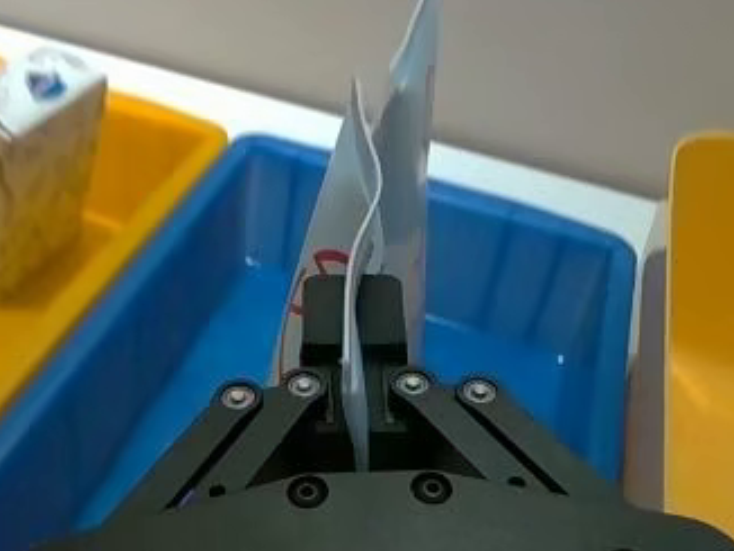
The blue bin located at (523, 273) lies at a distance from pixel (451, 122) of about 0.186 m.
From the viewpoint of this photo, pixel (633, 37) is 0.483 m away.
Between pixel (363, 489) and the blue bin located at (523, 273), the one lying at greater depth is the blue bin located at (523, 273).
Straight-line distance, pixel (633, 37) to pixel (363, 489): 0.421 m.
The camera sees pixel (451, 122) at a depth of 0.547 m.
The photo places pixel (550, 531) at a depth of 0.115 m.
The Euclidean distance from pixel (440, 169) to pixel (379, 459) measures 0.391 m.
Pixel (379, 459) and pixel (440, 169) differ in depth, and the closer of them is pixel (379, 459).
